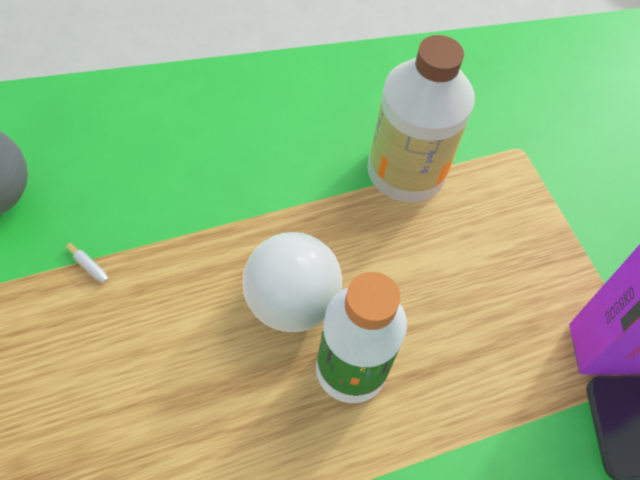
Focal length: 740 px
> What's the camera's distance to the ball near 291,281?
approx. 18.4 in
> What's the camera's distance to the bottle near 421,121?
approx. 19.7 in
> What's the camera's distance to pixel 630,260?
approx. 17.6 in
